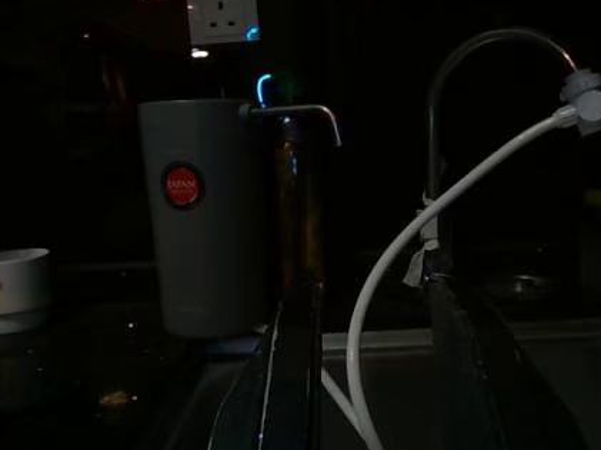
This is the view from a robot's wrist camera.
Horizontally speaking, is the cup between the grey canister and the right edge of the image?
No.
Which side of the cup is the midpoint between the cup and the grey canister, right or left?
Right.
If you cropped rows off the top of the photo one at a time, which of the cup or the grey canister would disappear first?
The grey canister.
